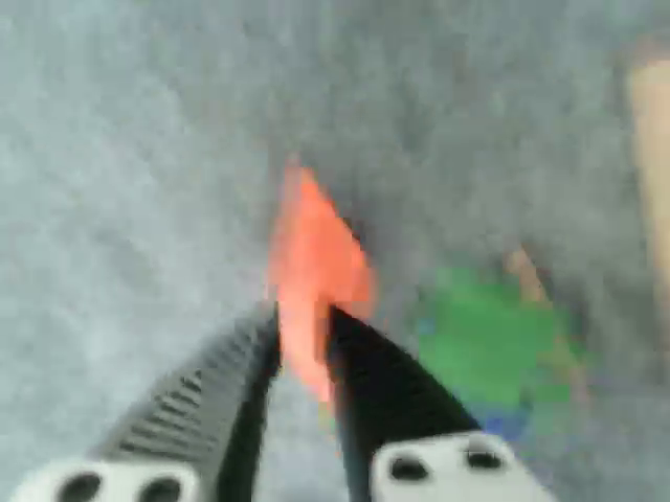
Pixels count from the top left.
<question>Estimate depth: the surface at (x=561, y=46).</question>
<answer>117 mm.</answer>
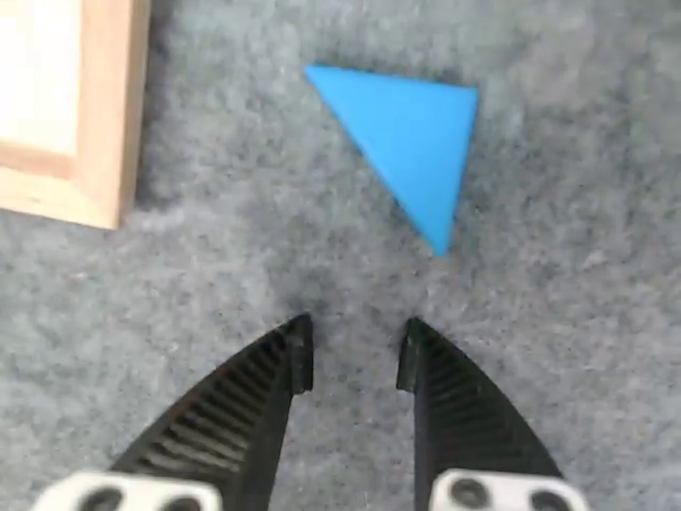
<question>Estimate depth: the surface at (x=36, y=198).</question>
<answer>99 mm.</answer>
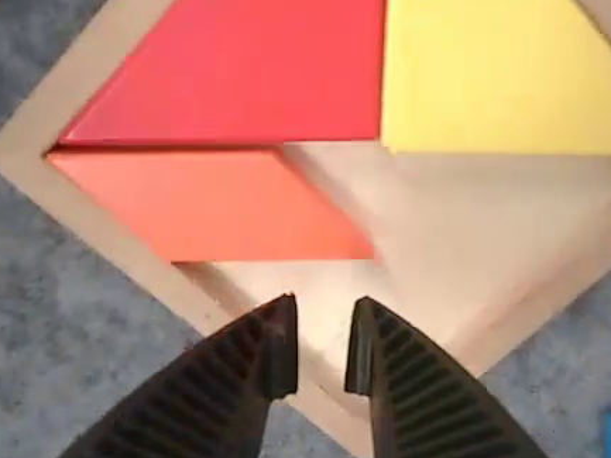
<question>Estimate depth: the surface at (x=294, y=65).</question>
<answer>133 mm.</answer>
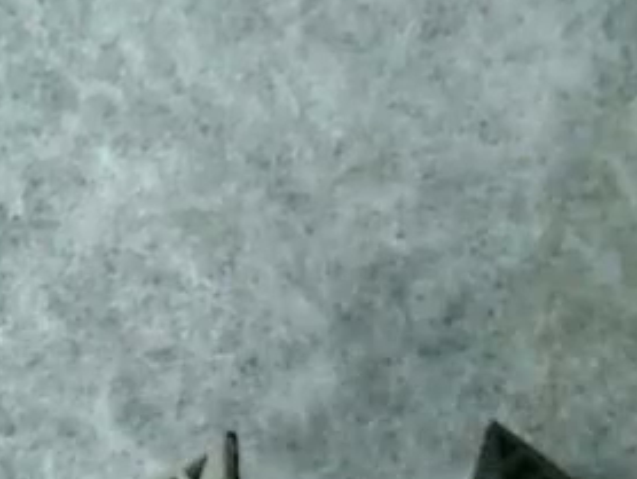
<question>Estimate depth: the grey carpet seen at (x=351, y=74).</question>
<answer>136 mm.</answer>
